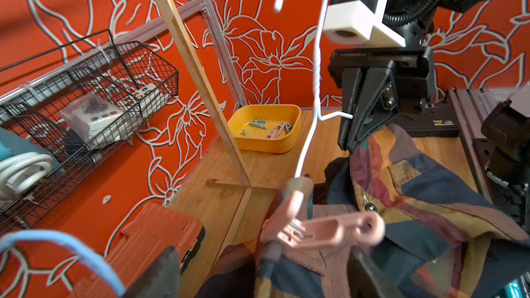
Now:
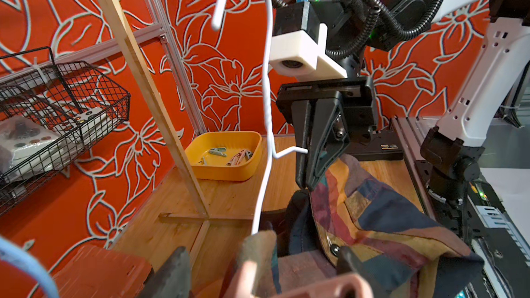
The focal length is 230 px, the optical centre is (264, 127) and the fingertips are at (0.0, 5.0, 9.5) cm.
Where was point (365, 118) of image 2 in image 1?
[419, 89]
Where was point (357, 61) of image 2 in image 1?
[422, 27]
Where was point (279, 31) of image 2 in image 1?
[336, 0]
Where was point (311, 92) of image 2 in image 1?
[364, 59]
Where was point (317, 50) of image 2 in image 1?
[373, 20]
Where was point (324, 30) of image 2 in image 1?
out of view
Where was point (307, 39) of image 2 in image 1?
[363, 9]
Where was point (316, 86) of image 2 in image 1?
[370, 53]
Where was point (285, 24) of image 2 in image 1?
out of view
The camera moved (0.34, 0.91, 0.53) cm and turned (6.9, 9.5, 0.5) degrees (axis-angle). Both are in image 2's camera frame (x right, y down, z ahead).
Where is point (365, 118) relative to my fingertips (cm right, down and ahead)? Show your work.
In image 1: (419, 89)
Lens distortion: small
With the camera's turn undone = (419, 89) rotated by (-6.9, -9.5, -0.5) degrees = (367, 118)
Disparity in x = 367 - 365 = 2 px, too small to triangulate
Estimated depth ≈ 23.2 cm
Right of the camera = (x - centre x) * depth / focal length = (365 - 264) * 23.2 / 230 = 10.2 cm
Down from the camera = (y - centre y) * depth / focal length = (118 - 127) * 23.2 / 230 = -0.9 cm
From the fingertips = (right, down, depth) - fingertips = (10.2, -0.9, 23.2) - (0.0, 5.0, 9.5) = (10.2, -5.9, 13.7) cm
Between the fingers? no
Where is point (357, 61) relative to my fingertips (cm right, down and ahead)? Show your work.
In image 1: (422, 27)
Lens distortion: small
With the camera's turn undone = (422, 27) rotated by (-6.9, -9.5, -0.5) degrees = (366, 65)
Disparity in x = 366 - 357 = 9 px, too small to triangulate
Estimated depth ≈ 27.3 cm
Right of the camera ≈ 11.1 cm
Down from the camera ≈ -7.3 cm
From the fingertips = (right, down, depth) - fingertips = (11.1, -7.3, 27.3) - (0.0, 5.0, 9.5) = (11.1, -12.3, 17.8) cm
Between the fingers? no
